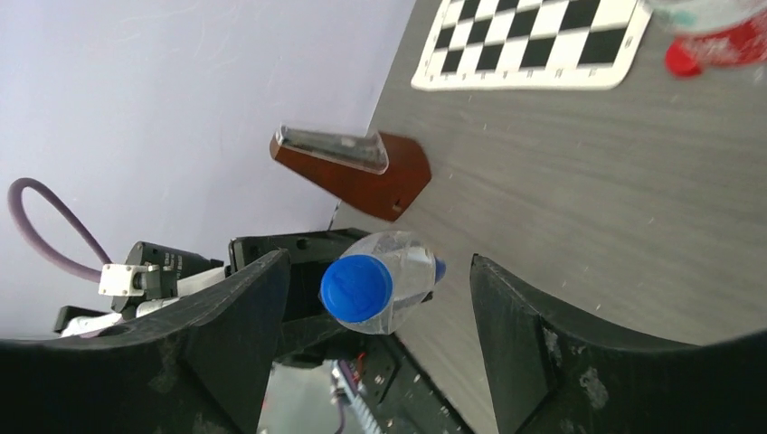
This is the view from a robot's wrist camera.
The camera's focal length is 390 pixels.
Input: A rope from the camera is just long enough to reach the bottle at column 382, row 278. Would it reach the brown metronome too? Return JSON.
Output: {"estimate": "no"}
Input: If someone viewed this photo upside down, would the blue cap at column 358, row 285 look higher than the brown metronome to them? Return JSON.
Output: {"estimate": "yes"}
